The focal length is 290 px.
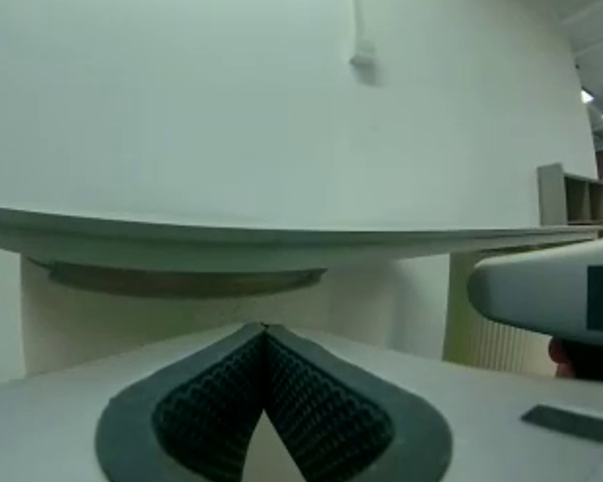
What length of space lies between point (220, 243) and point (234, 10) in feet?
2.93

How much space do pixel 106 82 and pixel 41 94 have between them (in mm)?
185

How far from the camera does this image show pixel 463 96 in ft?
3.38

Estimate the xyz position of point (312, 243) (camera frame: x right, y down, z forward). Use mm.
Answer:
(6, 2, 177)

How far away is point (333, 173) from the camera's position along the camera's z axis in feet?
2.74

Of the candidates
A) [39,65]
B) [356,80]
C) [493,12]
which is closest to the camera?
[39,65]

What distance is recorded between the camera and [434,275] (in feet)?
3.21

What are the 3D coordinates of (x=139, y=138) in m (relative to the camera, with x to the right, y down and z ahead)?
(-0.409, -0.249, 0.636)

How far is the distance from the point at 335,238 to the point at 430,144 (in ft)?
3.13

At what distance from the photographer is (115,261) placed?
0.436ft

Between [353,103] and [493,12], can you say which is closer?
[353,103]

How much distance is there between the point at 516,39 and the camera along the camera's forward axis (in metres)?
1.21

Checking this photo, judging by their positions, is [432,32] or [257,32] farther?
[432,32]

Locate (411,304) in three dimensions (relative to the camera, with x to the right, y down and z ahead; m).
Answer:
(0.353, 0.208, 0.948)

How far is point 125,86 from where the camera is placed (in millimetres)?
608

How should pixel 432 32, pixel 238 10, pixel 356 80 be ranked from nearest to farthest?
1. pixel 238 10
2. pixel 356 80
3. pixel 432 32

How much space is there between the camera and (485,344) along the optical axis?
0.57 metres

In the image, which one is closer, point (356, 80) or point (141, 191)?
point (141, 191)

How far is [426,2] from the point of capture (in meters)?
0.97

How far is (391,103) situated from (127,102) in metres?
0.82

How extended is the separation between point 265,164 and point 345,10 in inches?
25.43

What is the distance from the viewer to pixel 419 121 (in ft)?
3.10

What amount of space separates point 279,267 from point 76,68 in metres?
0.83
